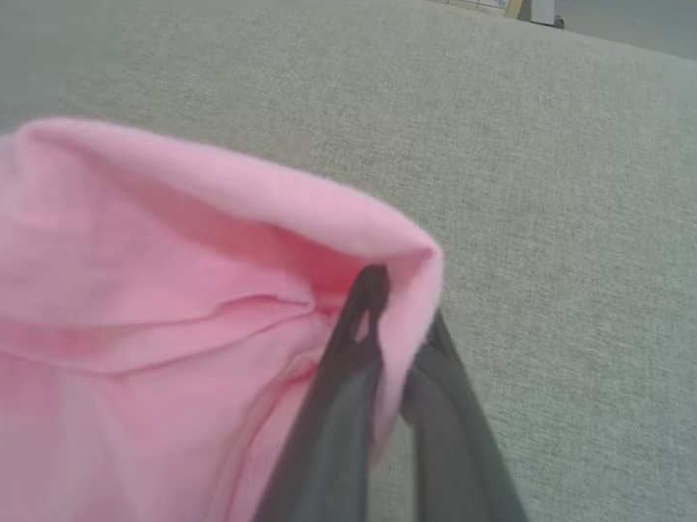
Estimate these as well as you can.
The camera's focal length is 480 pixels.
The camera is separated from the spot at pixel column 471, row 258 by 203 mm.
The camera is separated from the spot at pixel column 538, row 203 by 218 mm.
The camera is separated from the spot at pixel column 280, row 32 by 279 mm.
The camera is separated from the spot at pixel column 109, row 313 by 175 mm.
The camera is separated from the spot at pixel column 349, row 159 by 228 mm.
